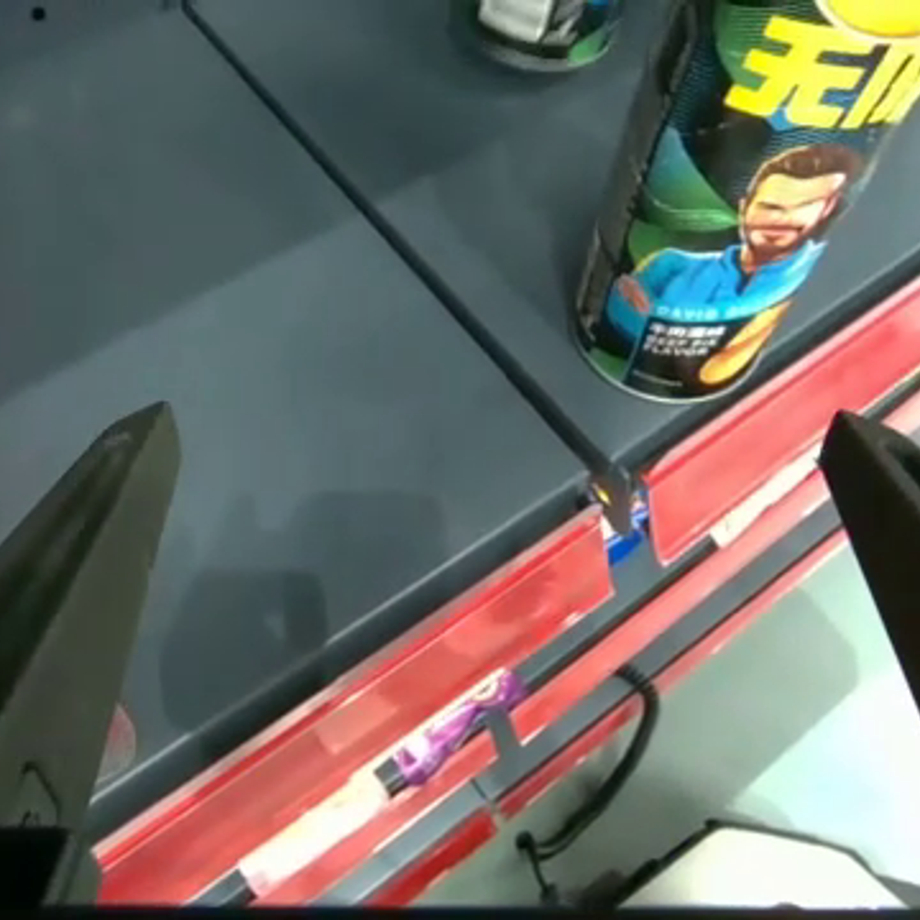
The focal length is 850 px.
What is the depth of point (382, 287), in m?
0.301
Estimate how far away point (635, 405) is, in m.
0.281
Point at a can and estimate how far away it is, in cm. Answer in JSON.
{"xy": [783, 85], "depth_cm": 17.7}
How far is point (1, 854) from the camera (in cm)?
6.3
